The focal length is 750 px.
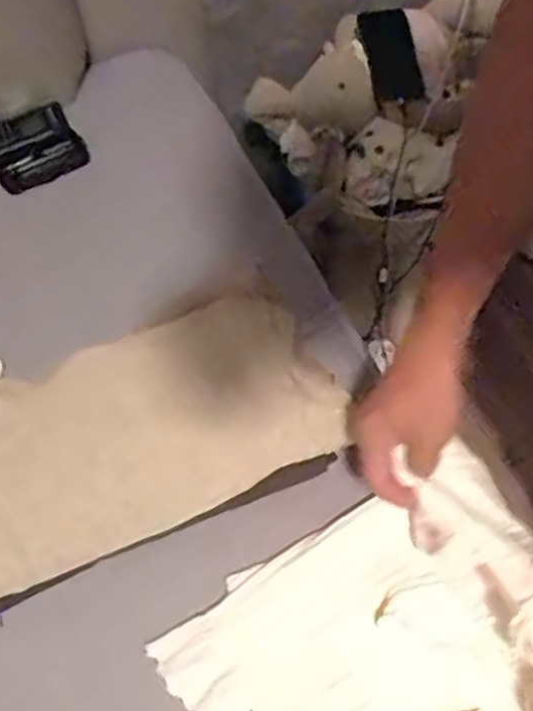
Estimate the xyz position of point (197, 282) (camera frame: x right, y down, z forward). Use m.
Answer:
(-0.124, -0.133, 1.395)

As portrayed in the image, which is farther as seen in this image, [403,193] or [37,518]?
[403,193]

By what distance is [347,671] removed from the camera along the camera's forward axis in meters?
0.638

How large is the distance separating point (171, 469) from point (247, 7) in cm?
81.7

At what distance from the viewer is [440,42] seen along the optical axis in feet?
3.588

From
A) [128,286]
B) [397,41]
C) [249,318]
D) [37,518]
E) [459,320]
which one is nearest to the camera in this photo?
[459,320]

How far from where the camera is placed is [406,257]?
1193 millimetres

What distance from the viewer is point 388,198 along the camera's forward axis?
43.33 inches

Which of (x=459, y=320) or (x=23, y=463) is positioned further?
(x=23, y=463)

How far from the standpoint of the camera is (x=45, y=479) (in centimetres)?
65.1

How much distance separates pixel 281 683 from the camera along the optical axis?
63.4cm

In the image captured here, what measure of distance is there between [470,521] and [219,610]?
23.9 centimetres

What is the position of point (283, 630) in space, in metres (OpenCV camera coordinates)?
(0.015, 0.242, 0.652)

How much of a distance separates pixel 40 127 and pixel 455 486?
0.697m

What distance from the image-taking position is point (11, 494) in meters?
0.643

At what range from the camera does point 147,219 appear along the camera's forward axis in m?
1.276

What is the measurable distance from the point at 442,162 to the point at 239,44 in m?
0.388

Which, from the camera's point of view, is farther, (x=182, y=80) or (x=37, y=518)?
(x=182, y=80)

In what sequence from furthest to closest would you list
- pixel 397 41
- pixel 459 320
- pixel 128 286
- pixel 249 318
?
pixel 128 286 > pixel 397 41 > pixel 249 318 > pixel 459 320

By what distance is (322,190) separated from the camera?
1122 mm

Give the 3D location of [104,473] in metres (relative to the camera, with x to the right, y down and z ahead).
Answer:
(-0.140, 0.103, 0.663)

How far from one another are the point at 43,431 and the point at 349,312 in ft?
2.127

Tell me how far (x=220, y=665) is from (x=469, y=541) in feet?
0.799
